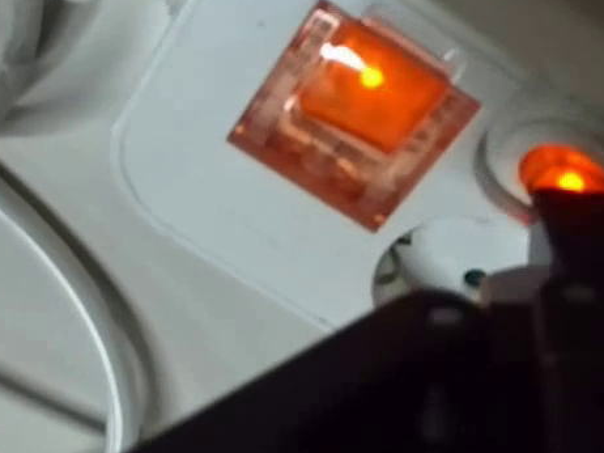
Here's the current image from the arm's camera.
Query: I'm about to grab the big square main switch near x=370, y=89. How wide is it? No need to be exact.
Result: approx. 3 centimeters
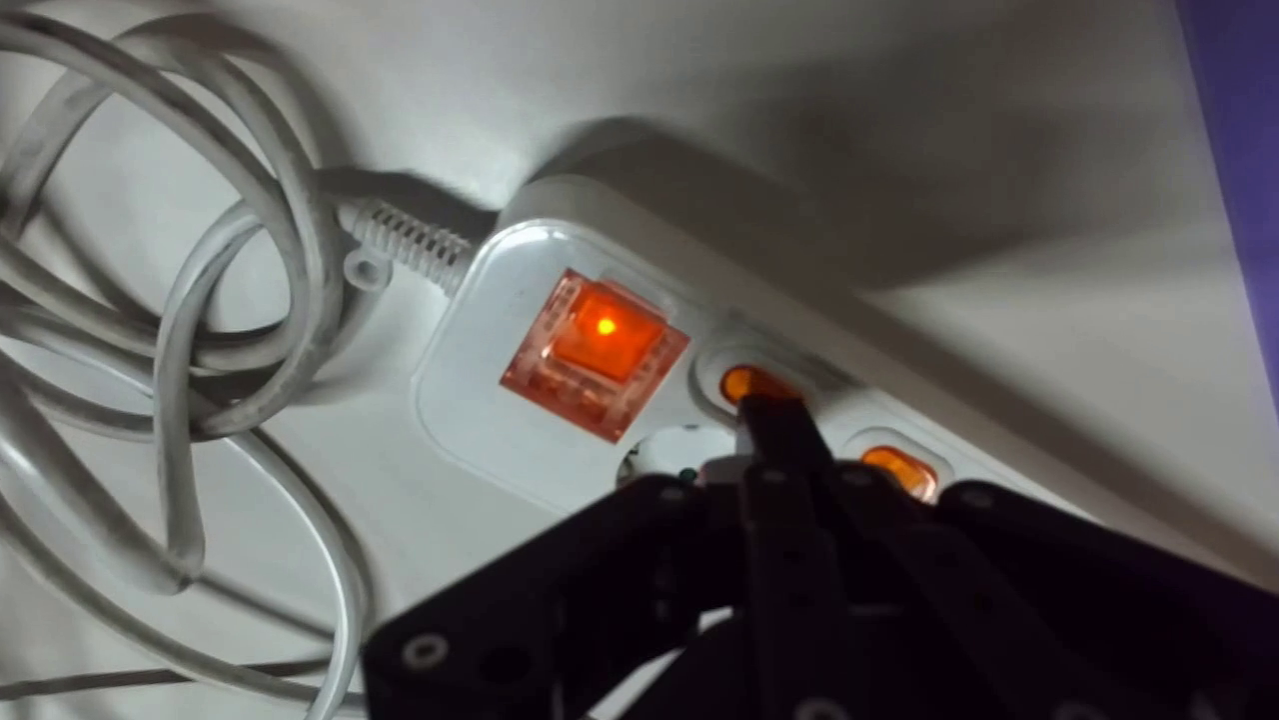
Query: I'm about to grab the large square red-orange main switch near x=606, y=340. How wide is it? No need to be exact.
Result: approx. 3 centimeters
